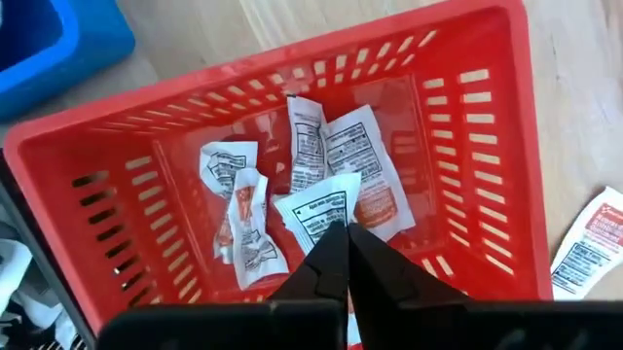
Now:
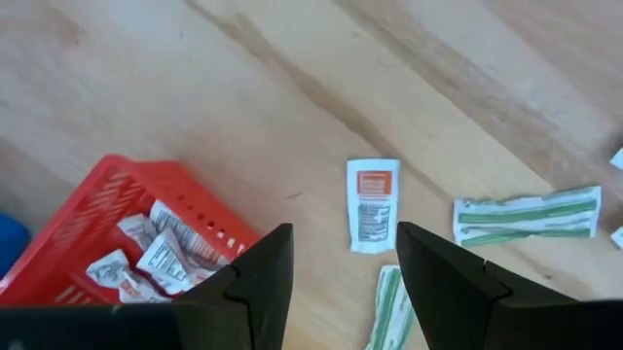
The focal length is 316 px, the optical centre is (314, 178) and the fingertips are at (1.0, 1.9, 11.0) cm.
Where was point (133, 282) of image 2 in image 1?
[257, 196]
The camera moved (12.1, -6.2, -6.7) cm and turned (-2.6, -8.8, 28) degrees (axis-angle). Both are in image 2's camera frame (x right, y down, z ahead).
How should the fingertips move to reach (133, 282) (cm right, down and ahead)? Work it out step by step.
Same point in image 1: (257, 196)
Lens distortion: small
Corrected for the turn = (257, 196) rotated by (2.6, 8.8, -28) degrees = (316, 195)
Disparity in x = 316 − 133 = 183 px
Pixels from centre = 316 − 314 = 2 px
Depth = (focal length × move right − pixels from centre × move ahead) / disparity = (316 × 12.1 − 2 × (-6.7)) / 183 = (3823.6 − (-13.4)) / 183 = 3837 / 183 = 21.0 cm
Right of the camera ≈ -12.2 cm
Down from the camera ≈ 7.0 cm
Offset = (right, down, depth) − fingertips = (-12.2, 7.0, 21.0) − (1.0, 1.9, 11.0) = (-13.2, 5.1, 10.0) cm
If I closed now, would that point be between the fingertips? no
